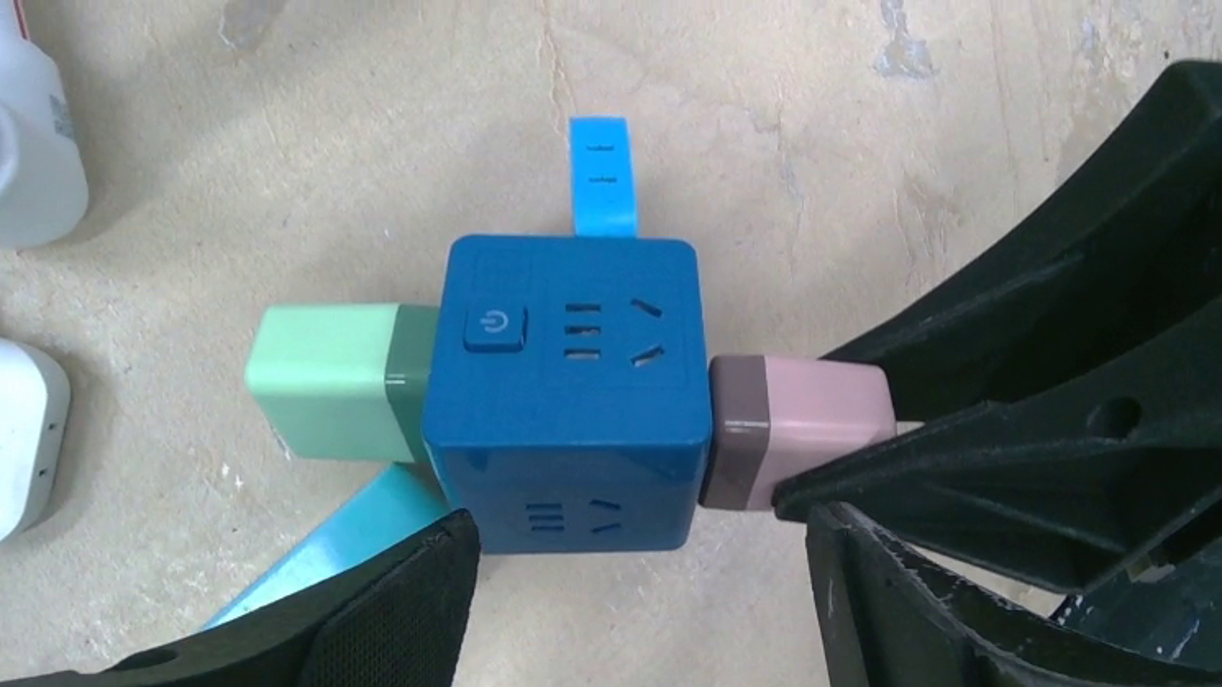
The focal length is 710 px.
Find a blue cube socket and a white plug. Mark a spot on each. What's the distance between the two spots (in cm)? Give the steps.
Blue cube socket: pixel (566, 402), depth ≈ 14.4 cm
White plug: pixel (27, 377), depth ≈ 17.9 cm
Offset in the image plane ≈ 14.6 cm
Depth offset = 17.9 - 14.4 = 3.5 cm
Total distance = √(offset in the image plane² + depth offset²) = √(14.6² + 3.5²) = 15.0 cm
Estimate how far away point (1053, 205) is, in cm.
16.0
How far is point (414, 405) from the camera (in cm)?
16.1
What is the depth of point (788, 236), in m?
0.280
